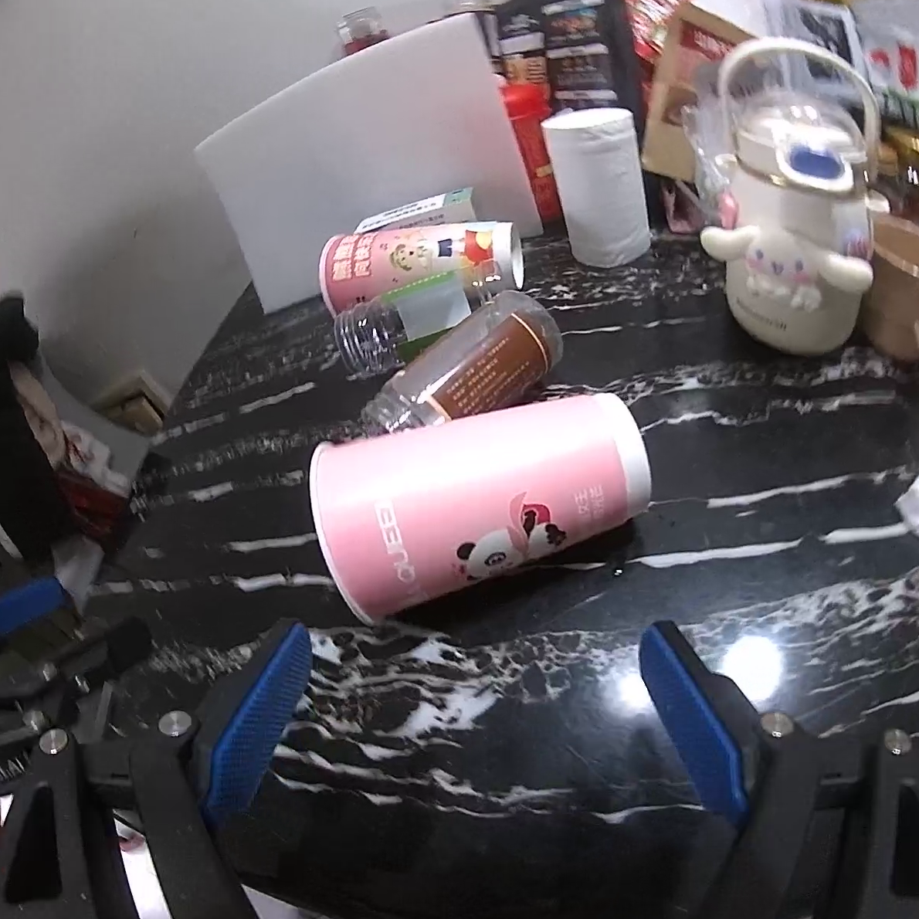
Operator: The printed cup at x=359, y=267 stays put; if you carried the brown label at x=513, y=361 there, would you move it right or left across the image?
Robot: left
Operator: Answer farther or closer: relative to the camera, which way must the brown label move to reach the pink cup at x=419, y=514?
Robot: closer
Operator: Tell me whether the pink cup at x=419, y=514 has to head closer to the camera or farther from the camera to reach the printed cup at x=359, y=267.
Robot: farther
